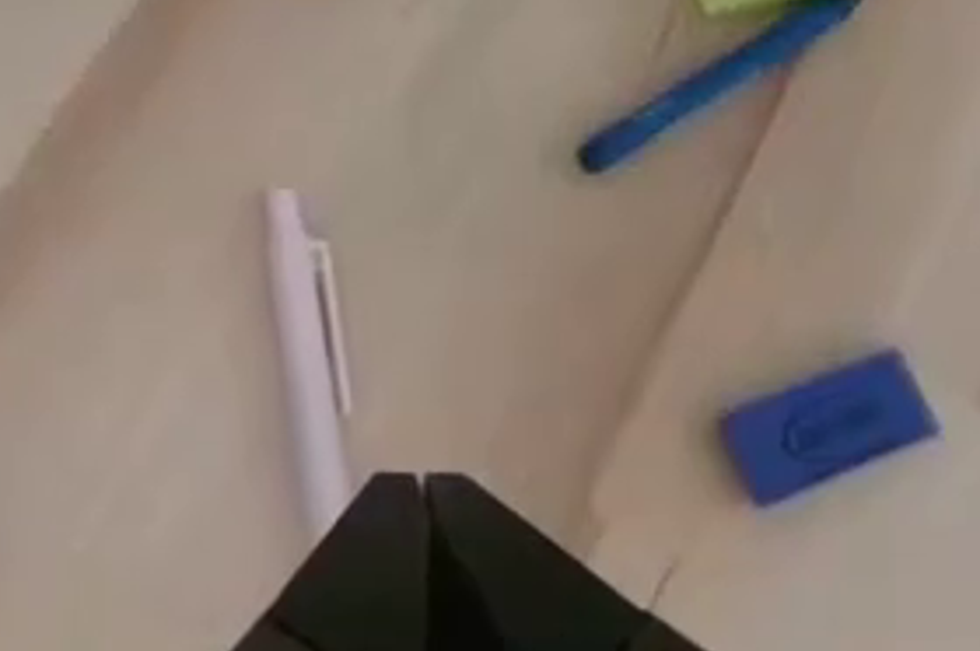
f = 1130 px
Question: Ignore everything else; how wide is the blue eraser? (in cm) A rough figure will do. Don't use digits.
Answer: Two centimetres.

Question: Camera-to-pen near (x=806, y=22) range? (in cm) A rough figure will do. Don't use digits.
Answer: Twenty-seven centimetres.

